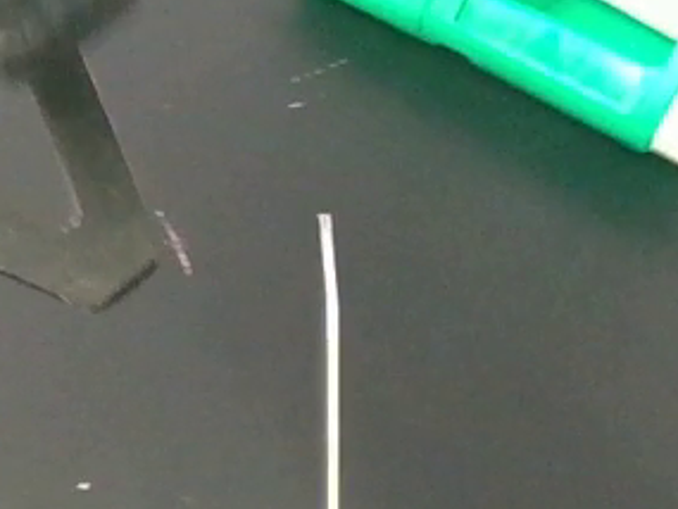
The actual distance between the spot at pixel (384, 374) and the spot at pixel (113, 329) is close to 10.3cm.
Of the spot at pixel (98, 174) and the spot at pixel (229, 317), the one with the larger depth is the spot at pixel (229, 317).
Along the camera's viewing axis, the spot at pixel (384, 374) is 33.0cm out.
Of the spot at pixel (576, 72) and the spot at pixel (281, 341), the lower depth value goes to the spot at pixel (281, 341).
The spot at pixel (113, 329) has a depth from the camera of 34.6cm.
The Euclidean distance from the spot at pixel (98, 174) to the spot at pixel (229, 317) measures 20.1cm.
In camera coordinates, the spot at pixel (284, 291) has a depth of 35.9cm.
